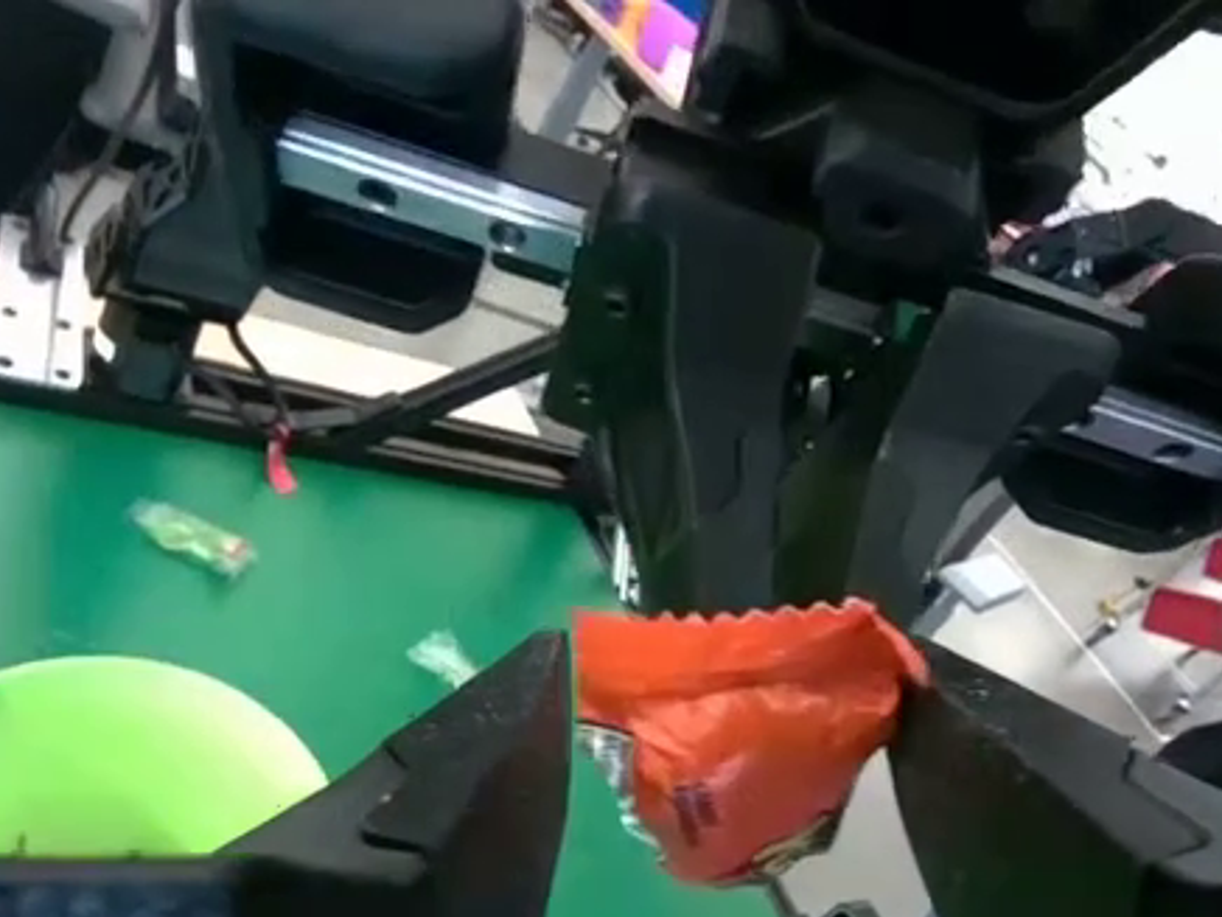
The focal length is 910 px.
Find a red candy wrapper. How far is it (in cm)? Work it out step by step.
Position in the image: (746, 702)
Endpoints: (597, 752), (885, 737)
Span in pixels = sqrt((885 - 597)**2 + (752 - 737)**2) = 288 px
Physical span ~ 3.1 cm
Depth = focal length * physical span / span in pixels = 910 * 3.1 / 288 = 9.8 cm
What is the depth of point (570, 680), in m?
0.099
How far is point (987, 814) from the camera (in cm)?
7.9
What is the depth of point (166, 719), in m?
0.344
